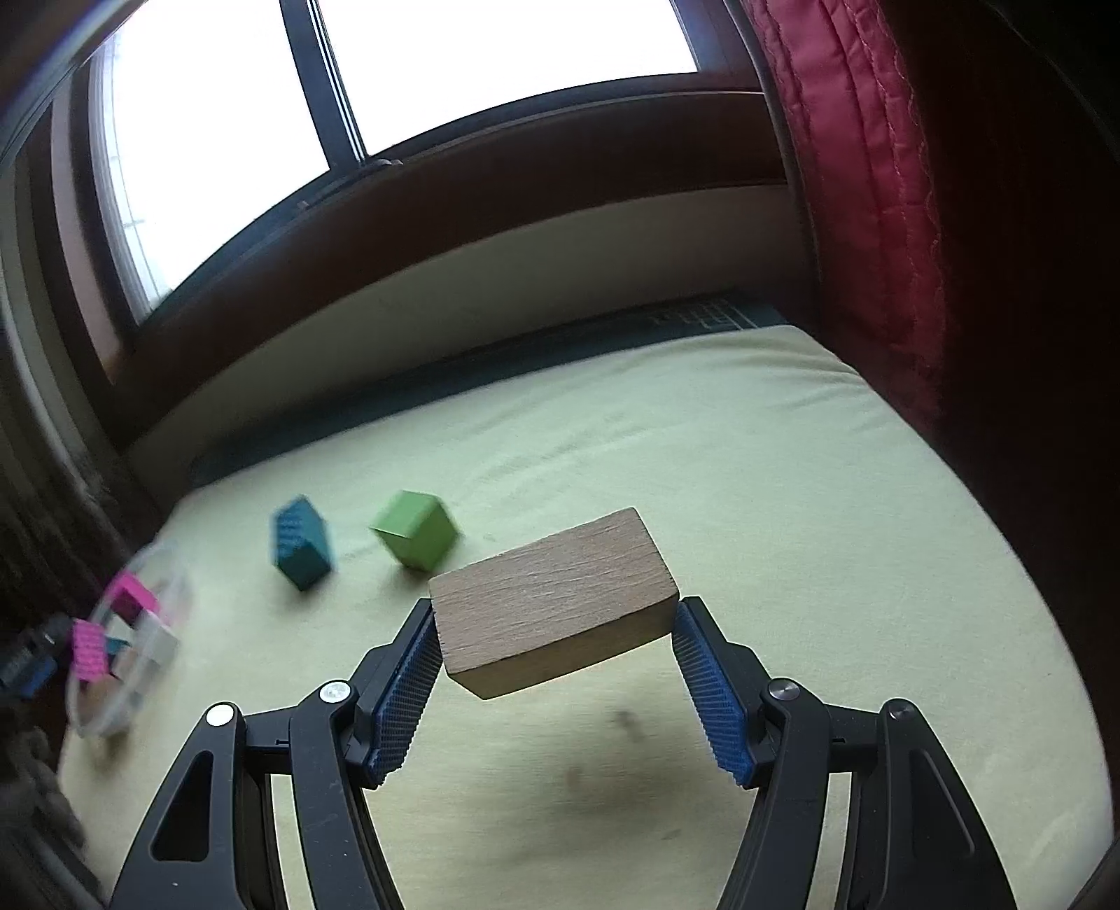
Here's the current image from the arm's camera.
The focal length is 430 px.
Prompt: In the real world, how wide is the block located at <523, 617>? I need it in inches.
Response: Roughly 1.4 inches.

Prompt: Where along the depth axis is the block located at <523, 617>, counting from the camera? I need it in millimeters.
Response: Roughly 98 millimeters.

